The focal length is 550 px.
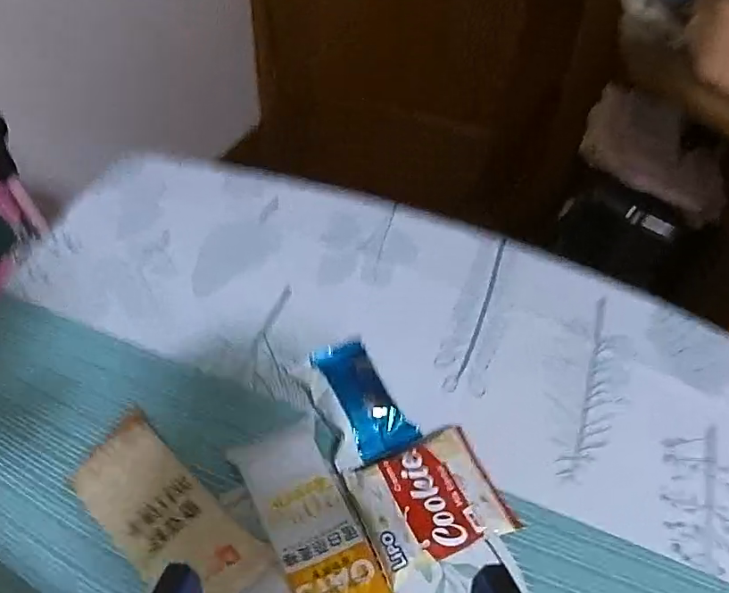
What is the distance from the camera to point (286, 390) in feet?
1.062

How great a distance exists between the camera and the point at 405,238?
1.381 ft

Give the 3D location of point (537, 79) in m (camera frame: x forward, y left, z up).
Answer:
(1.258, -0.429, 0.567)

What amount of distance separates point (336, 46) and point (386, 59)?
0.146 meters

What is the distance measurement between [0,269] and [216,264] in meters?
0.387

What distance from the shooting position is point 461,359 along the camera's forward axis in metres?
0.345

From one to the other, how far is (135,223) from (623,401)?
1.303 feet

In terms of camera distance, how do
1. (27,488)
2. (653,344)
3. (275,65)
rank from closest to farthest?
(27,488) < (653,344) < (275,65)

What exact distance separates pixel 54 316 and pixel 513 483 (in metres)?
0.338

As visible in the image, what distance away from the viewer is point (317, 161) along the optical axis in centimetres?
162.9

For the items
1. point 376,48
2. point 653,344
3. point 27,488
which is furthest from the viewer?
point 376,48

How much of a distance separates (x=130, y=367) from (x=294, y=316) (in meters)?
0.114

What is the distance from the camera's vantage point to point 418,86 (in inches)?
55.83

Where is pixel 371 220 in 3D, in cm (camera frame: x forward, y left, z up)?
(43.5, -0.6, 6.1)

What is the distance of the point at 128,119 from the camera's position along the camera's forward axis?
1.140m

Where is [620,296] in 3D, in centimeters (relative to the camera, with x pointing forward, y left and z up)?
(39.6, -19.9, 0.8)

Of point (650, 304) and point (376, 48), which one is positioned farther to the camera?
point (376, 48)

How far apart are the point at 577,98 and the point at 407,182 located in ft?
1.822

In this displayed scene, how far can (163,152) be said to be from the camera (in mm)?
1299

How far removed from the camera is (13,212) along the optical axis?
587 millimetres

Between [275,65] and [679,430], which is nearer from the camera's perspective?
[679,430]

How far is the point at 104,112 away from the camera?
1058 millimetres

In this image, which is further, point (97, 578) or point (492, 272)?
point (492, 272)
